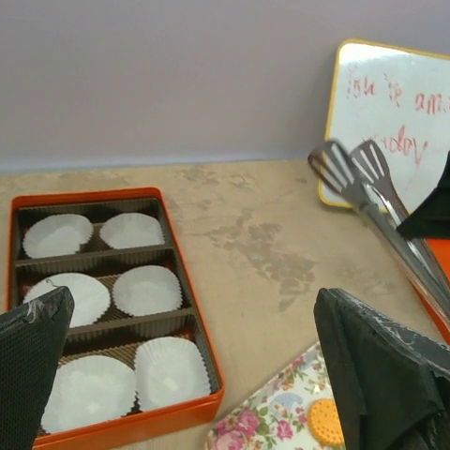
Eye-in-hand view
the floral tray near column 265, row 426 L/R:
right
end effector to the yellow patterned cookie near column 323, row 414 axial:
2.4 inches
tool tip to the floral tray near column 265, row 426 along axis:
1.9 inches
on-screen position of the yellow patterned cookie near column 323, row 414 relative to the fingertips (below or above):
below
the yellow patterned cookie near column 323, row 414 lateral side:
right
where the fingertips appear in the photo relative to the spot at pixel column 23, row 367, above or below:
above
